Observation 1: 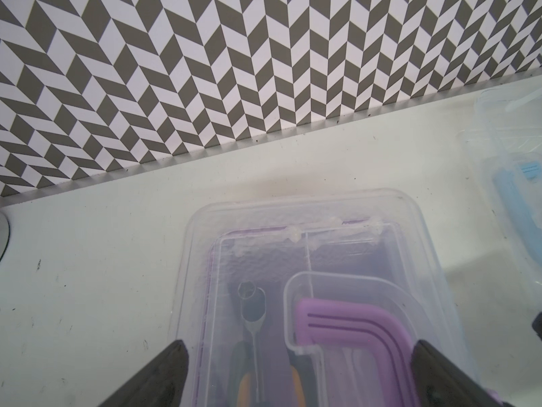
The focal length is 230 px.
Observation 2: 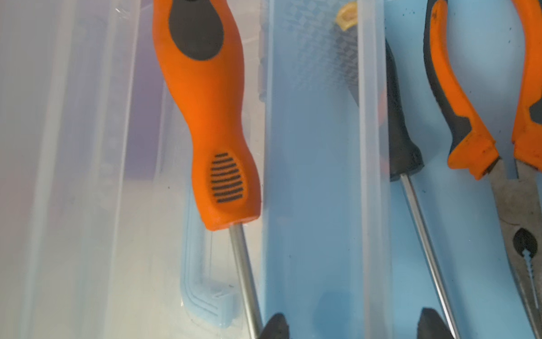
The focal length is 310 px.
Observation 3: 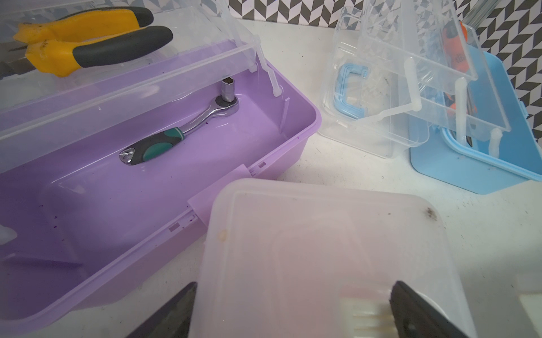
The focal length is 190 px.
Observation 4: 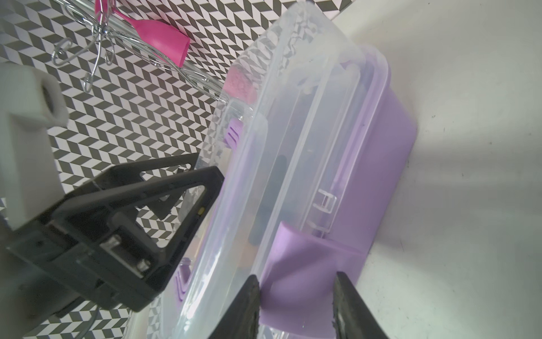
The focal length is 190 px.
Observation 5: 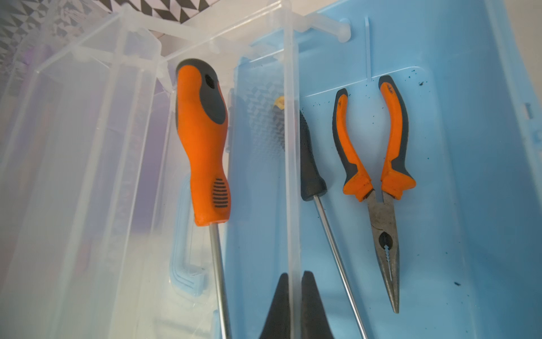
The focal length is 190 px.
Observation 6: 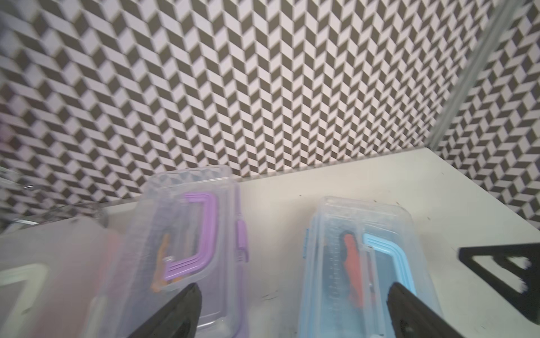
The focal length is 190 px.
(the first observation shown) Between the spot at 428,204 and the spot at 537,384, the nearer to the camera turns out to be the spot at 537,384.
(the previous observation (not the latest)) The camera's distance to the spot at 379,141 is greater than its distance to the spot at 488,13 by 7.0 cm.
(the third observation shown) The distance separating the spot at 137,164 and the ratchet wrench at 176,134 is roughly 5.2 cm.
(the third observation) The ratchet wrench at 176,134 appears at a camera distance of 23.3 cm.
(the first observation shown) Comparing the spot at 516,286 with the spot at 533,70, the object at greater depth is the spot at 533,70.
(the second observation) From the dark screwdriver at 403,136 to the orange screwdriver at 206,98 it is 10.4 cm.
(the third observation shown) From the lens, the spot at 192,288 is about 8.5 cm away.
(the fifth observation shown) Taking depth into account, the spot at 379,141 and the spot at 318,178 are 5.9 cm apart.
